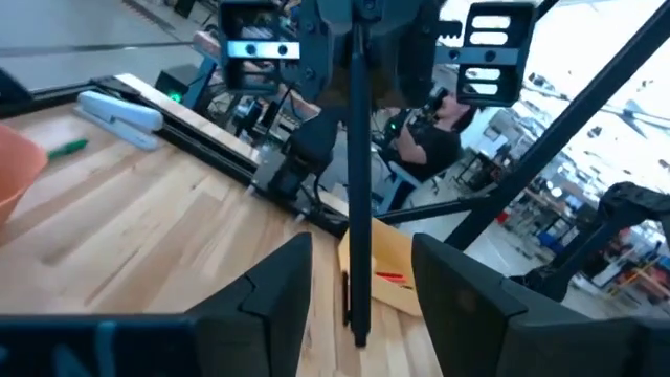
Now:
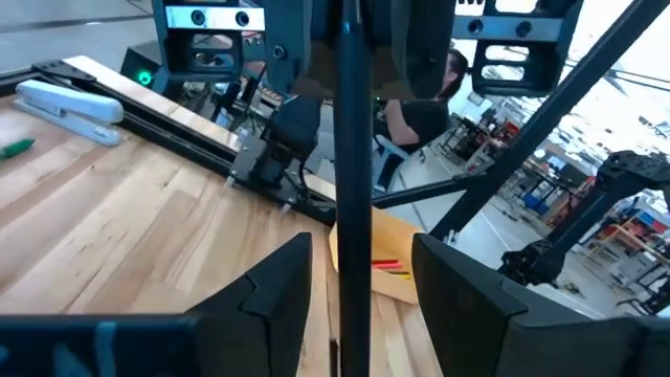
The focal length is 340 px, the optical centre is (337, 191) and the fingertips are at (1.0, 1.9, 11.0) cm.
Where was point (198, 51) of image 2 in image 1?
[247, 74]
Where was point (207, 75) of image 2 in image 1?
[253, 91]
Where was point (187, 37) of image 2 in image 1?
[240, 63]
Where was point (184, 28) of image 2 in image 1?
[241, 57]
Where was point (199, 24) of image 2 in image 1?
[251, 54]
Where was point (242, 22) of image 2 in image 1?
[282, 52]
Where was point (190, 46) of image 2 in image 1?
[242, 70]
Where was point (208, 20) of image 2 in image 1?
[258, 51]
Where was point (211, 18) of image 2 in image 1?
[261, 49]
